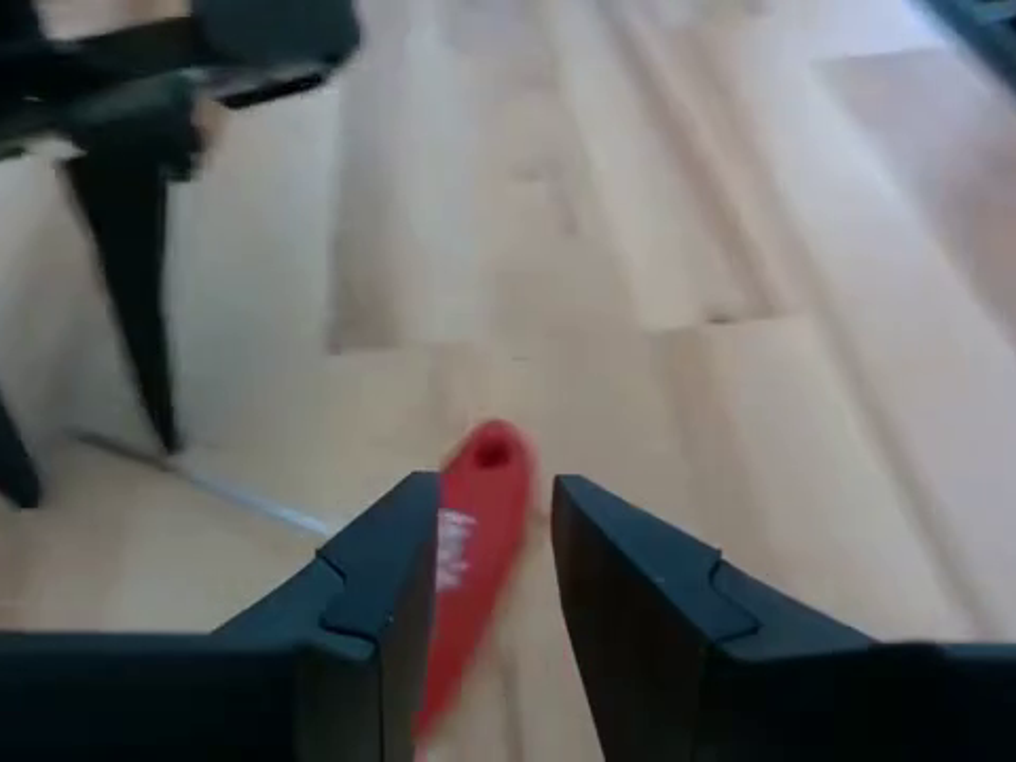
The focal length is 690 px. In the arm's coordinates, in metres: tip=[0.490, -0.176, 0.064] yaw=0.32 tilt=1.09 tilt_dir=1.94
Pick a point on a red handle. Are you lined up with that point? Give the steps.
Red handle: pixel (470, 528)
Where the gripper would land if lowered vertically: (504, 621)
Error right in the picture ≈ -0.005 m
Error up in the picture ≈ 0.015 m
Picture right, in the arm's axes = (cos(yaw), sin(yaw)) = (cos(0.32), sin(0.32)) = (0.949, 0.315)
Picture up, in the arm's axes = (-sin(yaw), cos(yaw)) = (-0.315, 0.949)
Move = error right × picture right + error up × picture up = -0.005 × (0.949, 0.315) + 0.015 × (-0.315, 0.949) = (-0.009, 0.013) m
Target = tip + move = (0.490, -0.176) + (-0.009, 0.013) = (0.481, -0.163) m
Length of the move = √((-0.009)² + 0.013²) = 0.016 m
Lined up (within 0.02 m)? 0.016 < 0.02, so yes
